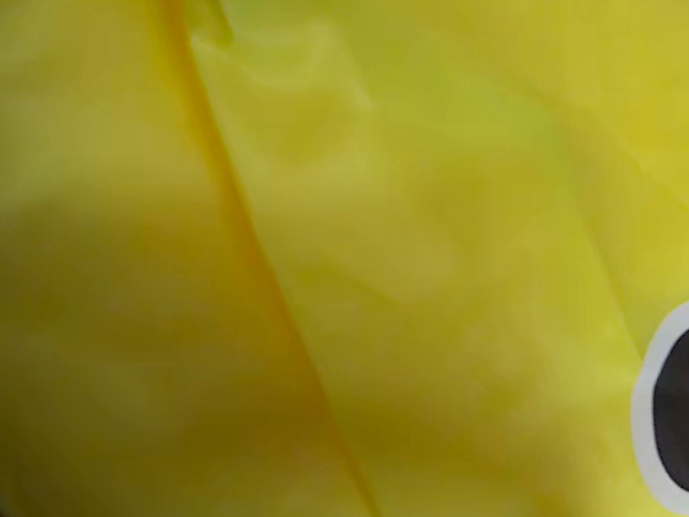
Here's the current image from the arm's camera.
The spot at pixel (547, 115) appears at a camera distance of 10.5 centimeters.
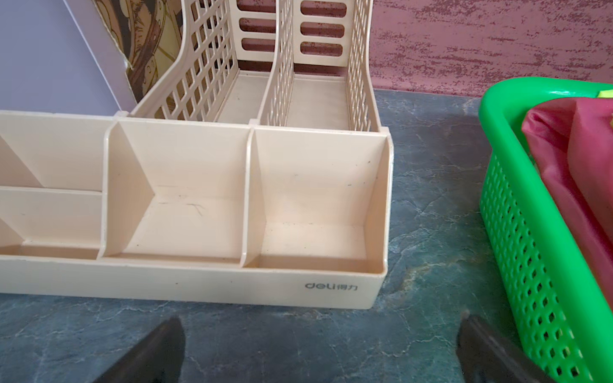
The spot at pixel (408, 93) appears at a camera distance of 39.2 centimeters.
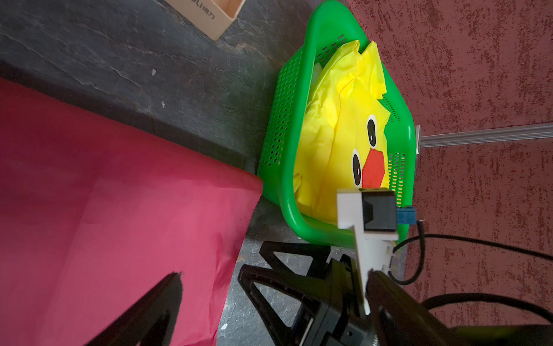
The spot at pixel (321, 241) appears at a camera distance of 21.0 centimeters.
